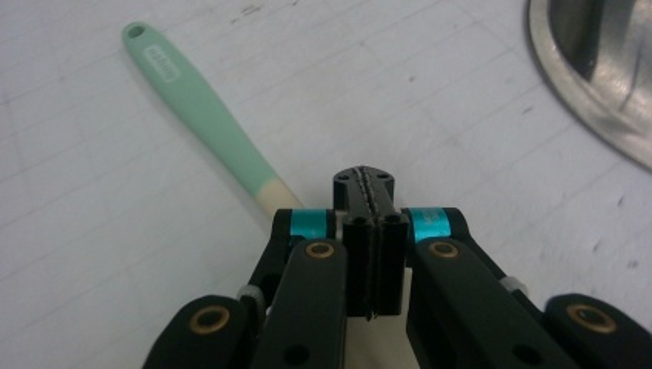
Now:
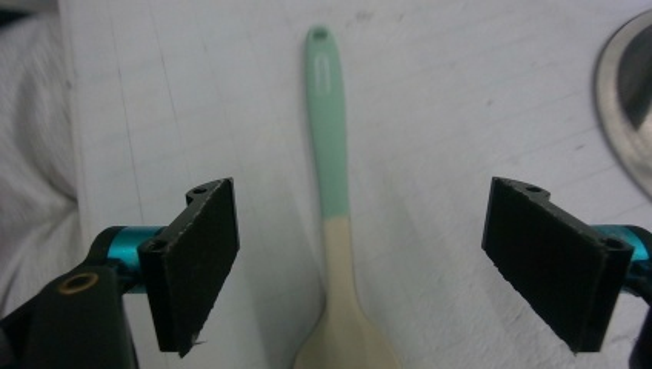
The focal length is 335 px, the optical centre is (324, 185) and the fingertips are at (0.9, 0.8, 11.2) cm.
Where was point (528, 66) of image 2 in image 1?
[449, 30]
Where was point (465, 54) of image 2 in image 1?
[374, 30]
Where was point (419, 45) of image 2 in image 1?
[319, 29]
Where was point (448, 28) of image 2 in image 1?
[350, 6]
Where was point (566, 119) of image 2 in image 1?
[505, 80]
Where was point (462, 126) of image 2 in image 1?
[383, 112]
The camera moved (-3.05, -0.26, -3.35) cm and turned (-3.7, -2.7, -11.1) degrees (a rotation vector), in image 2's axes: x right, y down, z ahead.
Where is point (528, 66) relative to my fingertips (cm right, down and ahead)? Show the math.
Same point in image 1: (449, 30)
Lens distortion: small
With the camera's turn undone = (449, 30) rotated by (3.7, 2.7, 11.1) degrees = (503, 30)
Shift in y = 30 − 66 = -36 px
Pixels from centre = 30 − 185 = -155 px
Depth = (focal length × move down − pixels from centre × move ahead) / shift = (335 × (-0.26) − (-155) × (-3.35)) / (-36) = (-87.1 − 519.25) / (-36) = -606.35 / (-36) = 16.8 cm
Right of the camera = (x − centre x) × depth / focal length = (528 − 324) × 16.8 / 335 = 10.2 cm
Down from the camera = (y − centre y) × depth / focal length = (66 − 185) × 16.8 / 335 = -6.0 cm
From the fingertips = (right, down, depth) − fingertips = (10.2, -6.0, 16.8) − (0.9, 0.8, 11.2) = (9.3, -6.8, 5.6) cm
Would the fingertips close on that exact spot? no
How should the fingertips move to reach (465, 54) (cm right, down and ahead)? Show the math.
Same point in image 1: (374, 30)
Lens distortion: small
With the camera's turn undone = (374, 30) rotated by (3.7, 2.7, 11.1) degrees = (424, 16)
Shift in x = 424 − 465 = -41 px
Pixels from centre = 424 − 324 = 100 px
Depth = (focal length × move right − pixels from centre × move ahead) / shift = (335 × (-3.05) − 100 × (-3.35)) / (-41) = (-1021.75 − (-335)) / (-41) = -686.75 / (-41) = 16.8 cm
Right of the camera = (x − centre x) × depth / focal length = (465 − 324) × 16.8 / 335 = 7.1 cm
Down from the camera = (y − centre y) × depth / focal length = (54 − 185) × 16.8 / 335 = -6.6 cm
From the fingertips = (right, down, depth) − fingertips = (7.1, -6.6, 16.8) − (0.9, 0.8, 11.2) = (6.2, -7.4, 5.6) cm
Would the fingertips close on that exact spot? no
